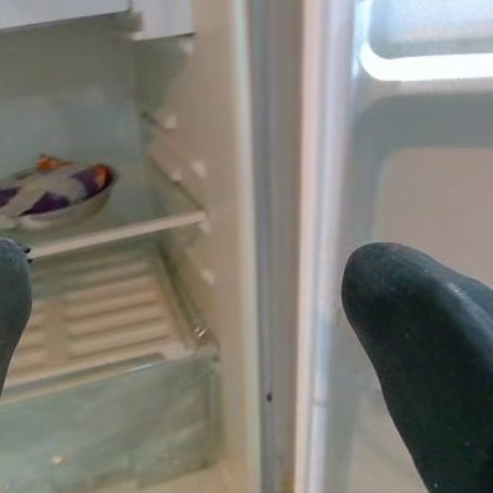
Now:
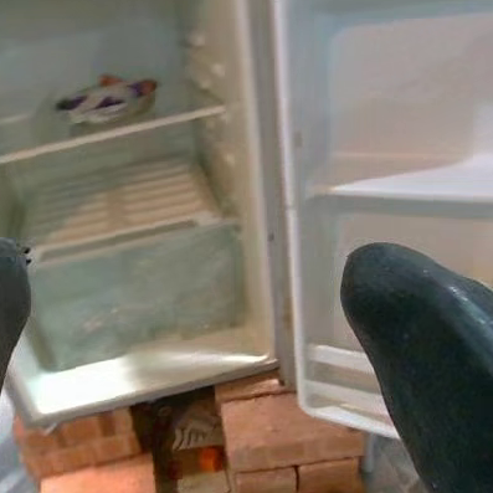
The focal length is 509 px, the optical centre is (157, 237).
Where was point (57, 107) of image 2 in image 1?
out of view
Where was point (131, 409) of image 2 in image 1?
out of view
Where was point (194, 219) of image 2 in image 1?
[159, 352]
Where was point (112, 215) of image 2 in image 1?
[51, 338]
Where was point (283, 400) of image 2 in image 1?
out of view
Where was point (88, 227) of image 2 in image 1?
[18, 358]
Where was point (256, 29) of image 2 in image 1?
[265, 132]
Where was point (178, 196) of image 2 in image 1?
[137, 311]
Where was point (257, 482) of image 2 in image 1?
out of view
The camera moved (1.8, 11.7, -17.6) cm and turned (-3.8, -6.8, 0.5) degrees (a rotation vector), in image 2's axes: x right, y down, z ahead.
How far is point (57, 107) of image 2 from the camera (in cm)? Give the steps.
Match in image 1: out of view, so can't triangulate
Depth ≈ 74.3 cm
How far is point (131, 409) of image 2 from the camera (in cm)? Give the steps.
Match in image 1: out of view, so can't triangulate
Depth ≈ 85.8 cm
